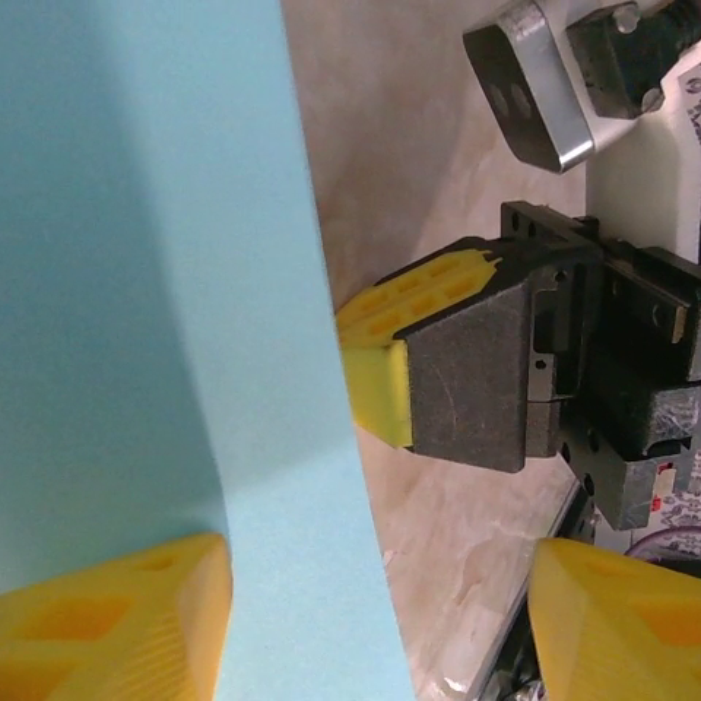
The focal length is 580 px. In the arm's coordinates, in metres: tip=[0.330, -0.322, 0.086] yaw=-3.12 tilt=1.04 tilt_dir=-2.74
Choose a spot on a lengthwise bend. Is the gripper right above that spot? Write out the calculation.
Lengthwise bend: at (95, 263)
Where the gripper would land: (310, 542)
Gap right in the image ~ -0.031 m
Gap up in the image ~ 0.048 m
Image right, in the arm's axes = (cos(yaw), sin(yaw)) = (cos(-3.12), sin(-3.12)) = (-1.000, -0.022)
Image up, in the arm's axes = (-sin(yaw), cos(yaw)) = (0.022, -1.000)
Move = gap right * image right + gap up * image up = -0.031 * (-1.000, -0.022) + 0.048 * (0.022, -1.000) = (0.032, -0.047) m
Goal = tip + move = (0.330, -0.322) + (0.032, -0.047) = (0.362, -0.369) m
Length of the move = sqrt(0.032**2 + (-0.047)**2) = 0.057 m
Lined up (within 0.02 m)? 0.057 >= 0.02, so no
